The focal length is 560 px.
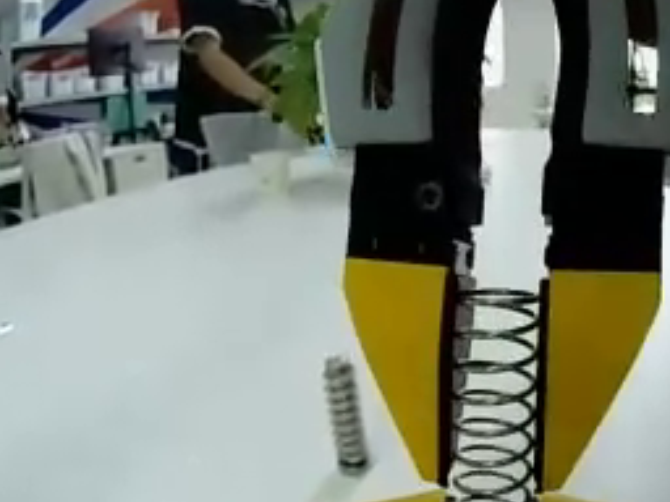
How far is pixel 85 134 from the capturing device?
2.912m

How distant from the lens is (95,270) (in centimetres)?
64.0

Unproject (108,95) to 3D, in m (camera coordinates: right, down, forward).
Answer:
(-2.025, -1.265, 4.373)

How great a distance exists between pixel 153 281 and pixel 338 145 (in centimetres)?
51.5

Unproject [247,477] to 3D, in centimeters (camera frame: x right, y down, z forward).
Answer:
(-4.8, 10.8, 25.3)

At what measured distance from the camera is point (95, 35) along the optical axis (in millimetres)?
4280

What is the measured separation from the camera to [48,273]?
650mm

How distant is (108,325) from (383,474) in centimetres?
32.0

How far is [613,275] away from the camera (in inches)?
3.34

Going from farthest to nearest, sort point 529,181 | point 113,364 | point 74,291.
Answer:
point 529,181 → point 74,291 → point 113,364

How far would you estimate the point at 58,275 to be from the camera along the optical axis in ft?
2.081

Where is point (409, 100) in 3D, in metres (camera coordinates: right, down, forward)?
(0.013, -0.029, 0.102)

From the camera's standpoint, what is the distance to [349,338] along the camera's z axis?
0.395 m

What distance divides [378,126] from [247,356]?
30.2 centimetres

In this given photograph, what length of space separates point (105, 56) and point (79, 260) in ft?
14.314

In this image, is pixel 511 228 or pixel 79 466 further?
pixel 511 228

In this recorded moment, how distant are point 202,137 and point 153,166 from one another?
189.9 centimetres

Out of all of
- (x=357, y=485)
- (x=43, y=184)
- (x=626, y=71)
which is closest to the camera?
(x=626, y=71)

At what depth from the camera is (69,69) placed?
4.169m

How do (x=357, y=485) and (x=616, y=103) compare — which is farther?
(x=357, y=485)

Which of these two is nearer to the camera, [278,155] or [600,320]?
[600,320]

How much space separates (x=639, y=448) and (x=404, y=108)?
0.219m

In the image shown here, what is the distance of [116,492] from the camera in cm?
24.6
